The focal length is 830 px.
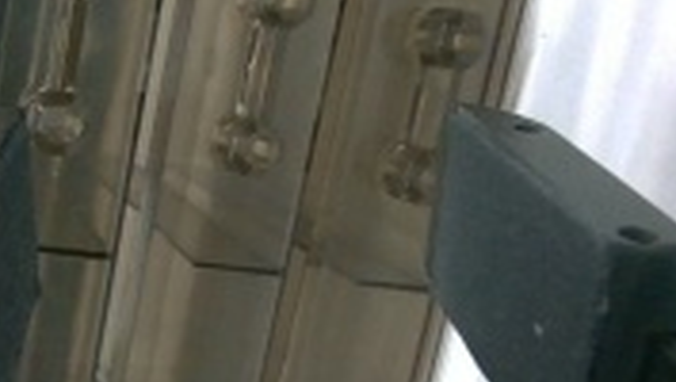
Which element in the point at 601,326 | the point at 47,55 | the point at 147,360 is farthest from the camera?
the point at 147,360

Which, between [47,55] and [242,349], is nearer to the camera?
[47,55]

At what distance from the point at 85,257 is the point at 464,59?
0.076m

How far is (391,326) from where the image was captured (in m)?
0.171

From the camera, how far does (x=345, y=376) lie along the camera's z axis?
0.169 m

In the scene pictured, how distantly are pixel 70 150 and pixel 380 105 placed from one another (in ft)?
0.191

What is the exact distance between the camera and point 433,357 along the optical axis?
0.178 metres

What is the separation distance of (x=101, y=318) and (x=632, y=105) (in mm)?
96

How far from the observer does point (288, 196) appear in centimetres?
15.4

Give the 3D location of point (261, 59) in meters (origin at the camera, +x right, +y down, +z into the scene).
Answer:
(-0.013, -0.023, 0.142)

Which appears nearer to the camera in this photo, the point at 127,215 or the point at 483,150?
the point at 483,150

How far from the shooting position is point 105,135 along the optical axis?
0.136 meters

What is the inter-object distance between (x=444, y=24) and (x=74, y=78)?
67 millimetres

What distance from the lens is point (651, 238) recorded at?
7.9cm

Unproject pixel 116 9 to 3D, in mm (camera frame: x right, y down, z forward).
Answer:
(-36, -30, 131)

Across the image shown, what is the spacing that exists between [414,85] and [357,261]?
3.5cm

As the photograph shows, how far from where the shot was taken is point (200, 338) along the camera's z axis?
0.153 metres

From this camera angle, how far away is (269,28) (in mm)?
141

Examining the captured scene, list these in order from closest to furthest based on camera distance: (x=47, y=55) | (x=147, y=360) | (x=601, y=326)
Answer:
1. (x=601, y=326)
2. (x=47, y=55)
3. (x=147, y=360)

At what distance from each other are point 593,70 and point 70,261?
0.097m

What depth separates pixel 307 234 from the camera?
15.8cm

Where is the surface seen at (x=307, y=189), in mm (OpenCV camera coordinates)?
(-6, 0, 155)

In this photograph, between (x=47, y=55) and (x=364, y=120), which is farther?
(x=364, y=120)
